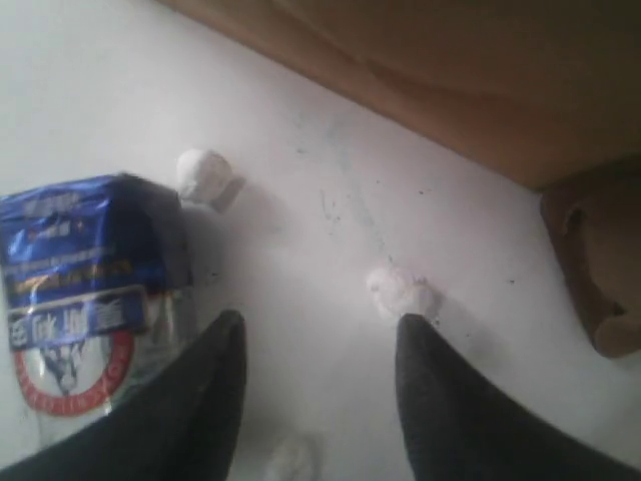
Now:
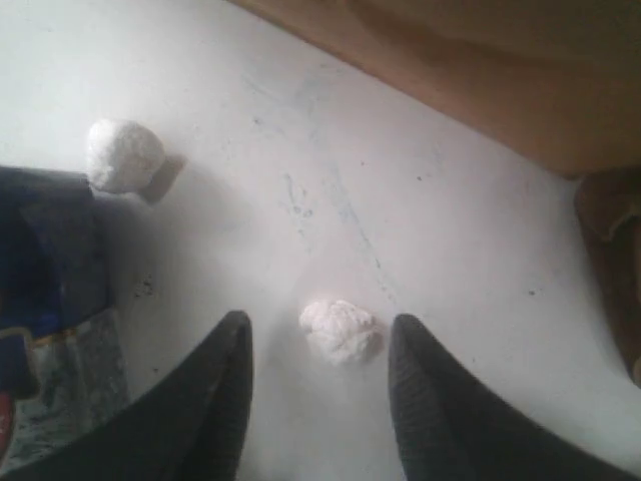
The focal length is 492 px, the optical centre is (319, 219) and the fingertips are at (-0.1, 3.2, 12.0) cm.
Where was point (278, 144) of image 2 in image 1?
[314, 168]
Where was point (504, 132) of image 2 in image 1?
[482, 155]
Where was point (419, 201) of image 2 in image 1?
[422, 210]
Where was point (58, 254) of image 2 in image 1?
[162, 239]
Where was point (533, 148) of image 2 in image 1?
[508, 168]
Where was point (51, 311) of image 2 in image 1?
[158, 276]
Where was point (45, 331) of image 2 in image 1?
[154, 290]
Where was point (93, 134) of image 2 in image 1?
[183, 158]
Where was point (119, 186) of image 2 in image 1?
[200, 197]
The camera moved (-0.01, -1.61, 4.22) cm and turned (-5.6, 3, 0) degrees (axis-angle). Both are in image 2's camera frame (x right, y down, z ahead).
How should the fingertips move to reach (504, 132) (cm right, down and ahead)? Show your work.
In image 1: (482, 155)
Lens distortion: small
With the camera's turn undone = (482, 155) rotated by (5.6, -3, 0) degrees = (456, 107)
Parallax in x = 456 - 504 = -48 px
Pixels from centre = 456 - 319 = 137 px
Depth = (focal length · move right - pixels from centre · move ahead) / parallax = (492 · (-0.01) - 137 · 4.22) / (-48) = (-4.92 - 578.14) / (-48) = -583.06 / (-48) = 12.1 cm
Right of the camera = (x - centre x) · depth / focal length = (504 - 319) · 12.1 / 492 = 4.5 cm
Down from the camera = (y - centre y) · depth / focal length = (132 - 219) · 12.1 / 492 = -2.1 cm
From the fingertips = (right, down, depth) - fingertips = (4.5, -2.1, 12.1) - (-0.1, 3.2, 12.0) = (4.6, -5.3, 0.1) cm
Would the fingertips close on that exact spot? no
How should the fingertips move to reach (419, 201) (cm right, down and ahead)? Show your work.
In image 1: (422, 210)
Lens distortion: small
With the camera's turn undone = (422, 210) rotated by (5.6, -3, 0) degrees = (396, 162)
Parallax in y = 162 - 201 = -39 px
Pixels from centre = 162 - 219 = -57 px
Depth = (focal length · move down - pixels from centre · move ahead) / parallax = (492 · (-1.61) - (-57) · 4.22) / (-39) = (-792.12 - (-240.54)) / (-39) = -551.58 / (-39) = 14.1 cm
Right of the camera = (x - centre x) · depth / focal length = (419 - 319) · 14.1 / 492 = 2.9 cm
Down from the camera = (y - centre y) · depth / focal length = (201 - 219) · 14.1 / 492 = -0.5 cm
From the fingertips = (right, down, depth) - fingertips = (2.9, -0.5, 14.1) - (-0.1, 3.2, 12.0) = (3.0, -3.7, 2.1) cm
Would the fingertips close on that exact spot? no
